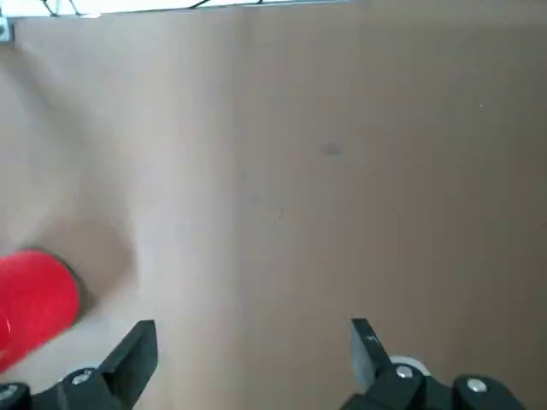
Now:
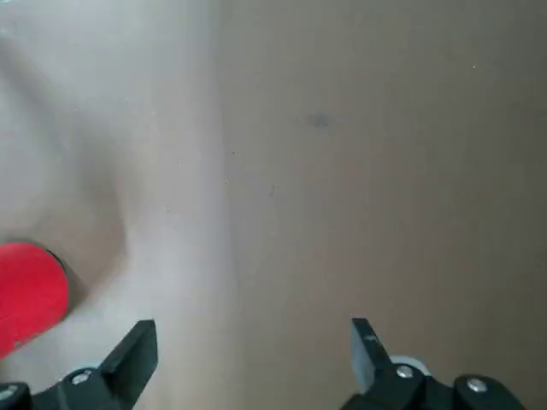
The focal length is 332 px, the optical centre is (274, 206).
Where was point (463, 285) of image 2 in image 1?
[459, 303]
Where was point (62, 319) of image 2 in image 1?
[71, 324]
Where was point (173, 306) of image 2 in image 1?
[180, 314]
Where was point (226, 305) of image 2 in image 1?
[230, 315]
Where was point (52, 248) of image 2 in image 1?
[63, 256]
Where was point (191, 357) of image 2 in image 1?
[196, 364]
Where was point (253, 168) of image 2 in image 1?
[261, 185]
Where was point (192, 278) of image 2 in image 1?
[199, 288]
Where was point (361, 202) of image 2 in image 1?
[365, 221]
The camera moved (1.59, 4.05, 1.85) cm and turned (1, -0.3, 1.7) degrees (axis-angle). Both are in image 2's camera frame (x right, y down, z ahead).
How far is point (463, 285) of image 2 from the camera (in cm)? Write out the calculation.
Match in image 1: (459, 303)
Lens distortion: small
Corrected for the turn = (459, 303) rotated by (-1, 0.3, -1.7) degrees = (465, 304)
Shift in y = 304 - 285 = 19 px
Pixels from centre = 304 - 206 = 98 px
Depth = (focal length × move down - pixels from centre × move ahead) / shift = (332 × 4.05 - 98 × 1.85) / 19 = (1344.6 - 181.3) / 19 = 1163.3 / 19 = 61.2 cm
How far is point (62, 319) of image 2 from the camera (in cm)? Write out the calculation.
Match in image 1: (71, 324)
Lens distortion: small
Corrected for the turn = (71, 324) rotated by (-1, 0.3, -1.7) degrees = (76, 336)
Shift in y = 336 - 319 = 17 px
Pixels from centre = 336 - 206 = 130 px
Depth = (focal length × move down - pixels from centre × move ahead) / shift = (332 × 4.05 - 130 × 1.85) / 17 = (1344.6 - 240.5) / 17 = 1104.1 / 17 = 64.9 cm
